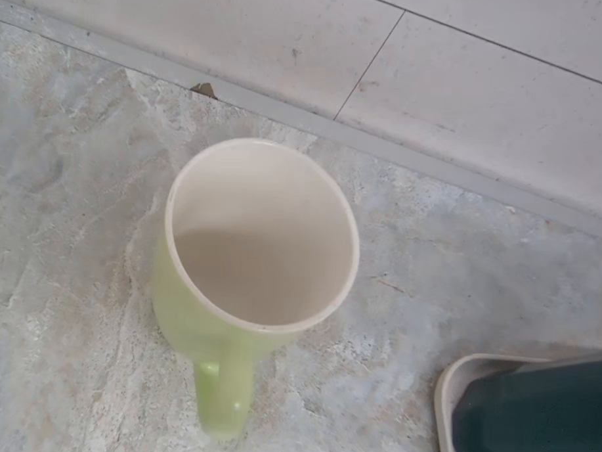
**what depth is the spot at column 255, row 199 at**
About 22.7 cm from the camera.

**what depth is the spot at column 574, row 23 at**
About 35.1 cm from the camera.

**what depth is the spot at column 593, row 27 at**
About 35.3 cm from the camera.

**what depth is the spot at column 250, row 172 at**
About 21.3 cm from the camera.

**what depth is the spot at column 418, row 90 at**
About 38.7 cm from the camera.

**what depth is the spot at column 419, row 12 at**
About 34.5 cm from the camera.

**Range to the spot at column 240, row 330?**
Approximately 16.5 cm.

